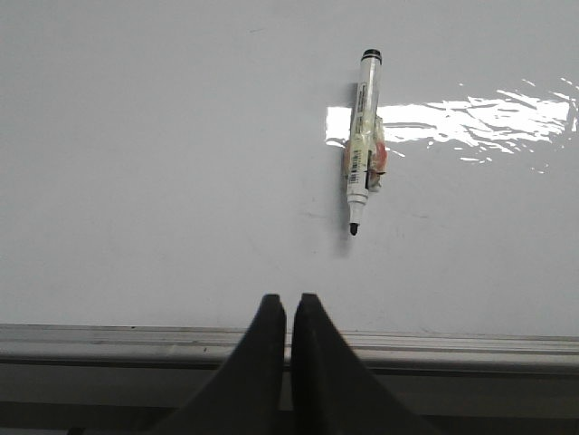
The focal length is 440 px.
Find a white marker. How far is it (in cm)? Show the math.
Location: (364, 146)
Opposite edges: (350, 141), (374, 143)
Span in the image = √((374 − 350)² + (143 − 141)²) = 24 px
Actual span ≈ 1.6 cm
Distance from the camera = focal length × actual span ÷ span in the image = 440 × 1.6 ÷ 24 = 29.3 cm
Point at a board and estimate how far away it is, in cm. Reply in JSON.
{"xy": [137, 163], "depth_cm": 32.5}
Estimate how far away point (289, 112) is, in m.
0.339
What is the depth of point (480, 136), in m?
0.330
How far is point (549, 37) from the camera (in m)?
0.357
